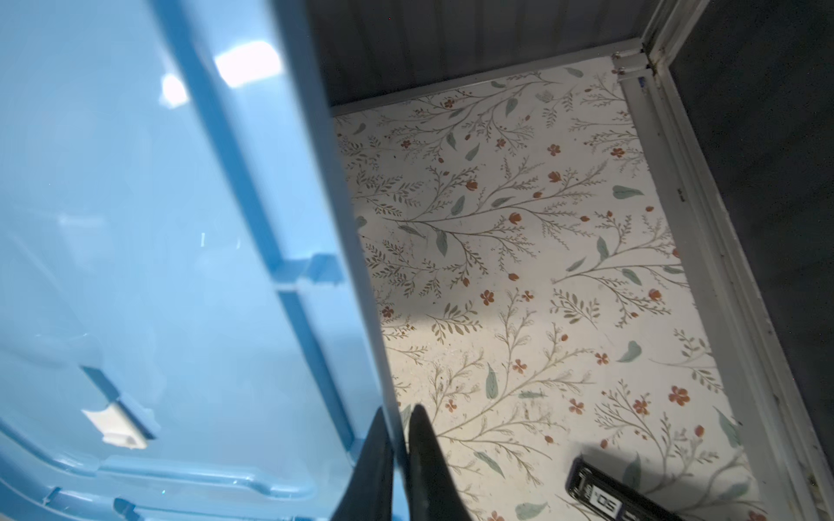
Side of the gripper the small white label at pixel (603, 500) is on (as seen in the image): right
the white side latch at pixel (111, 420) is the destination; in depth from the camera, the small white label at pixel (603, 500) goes closer
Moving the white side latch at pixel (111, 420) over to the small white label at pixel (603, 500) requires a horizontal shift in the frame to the right.
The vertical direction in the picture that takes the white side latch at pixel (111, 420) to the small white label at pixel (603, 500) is down.
